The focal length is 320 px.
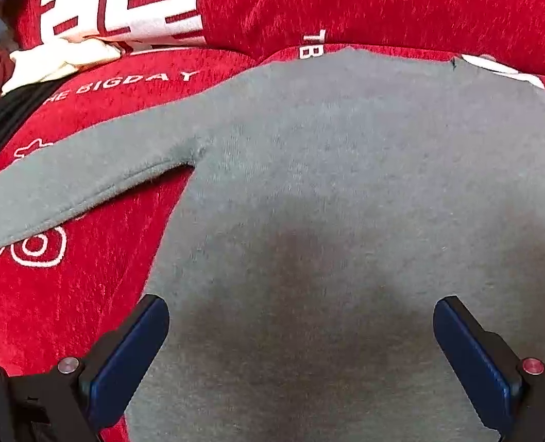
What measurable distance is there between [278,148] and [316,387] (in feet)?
0.558

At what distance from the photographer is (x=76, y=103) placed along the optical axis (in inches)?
14.10

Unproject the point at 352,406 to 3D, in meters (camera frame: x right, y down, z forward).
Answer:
(0.039, 0.096, 0.139)

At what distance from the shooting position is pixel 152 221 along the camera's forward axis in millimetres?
254

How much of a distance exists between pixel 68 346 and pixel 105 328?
40 millimetres

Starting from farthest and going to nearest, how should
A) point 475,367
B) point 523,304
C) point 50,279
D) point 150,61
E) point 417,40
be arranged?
point 150,61 > point 417,40 > point 50,279 > point 523,304 > point 475,367

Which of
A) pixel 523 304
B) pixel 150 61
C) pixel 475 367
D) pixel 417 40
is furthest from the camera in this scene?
pixel 150 61

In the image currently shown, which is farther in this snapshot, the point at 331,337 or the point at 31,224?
the point at 31,224

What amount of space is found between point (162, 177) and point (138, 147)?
36mm

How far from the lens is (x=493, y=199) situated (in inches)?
7.34

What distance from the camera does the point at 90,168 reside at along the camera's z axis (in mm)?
260

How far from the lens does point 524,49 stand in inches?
11.03

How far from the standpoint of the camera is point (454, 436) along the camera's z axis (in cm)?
11.8

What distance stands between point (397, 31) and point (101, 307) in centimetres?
44.2

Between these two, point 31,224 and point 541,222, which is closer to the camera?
point 541,222

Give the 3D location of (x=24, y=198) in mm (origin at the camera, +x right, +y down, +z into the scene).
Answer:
(-255, -18, 252)

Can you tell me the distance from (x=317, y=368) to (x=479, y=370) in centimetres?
9.8

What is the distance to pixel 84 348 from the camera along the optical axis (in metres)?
0.197

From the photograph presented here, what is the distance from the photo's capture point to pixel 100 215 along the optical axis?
251 mm

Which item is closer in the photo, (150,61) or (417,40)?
(417,40)

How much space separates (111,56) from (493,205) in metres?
0.568

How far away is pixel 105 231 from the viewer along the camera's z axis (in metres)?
0.244

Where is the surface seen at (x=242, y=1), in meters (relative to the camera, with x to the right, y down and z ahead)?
(-0.048, -0.299, 0.360)
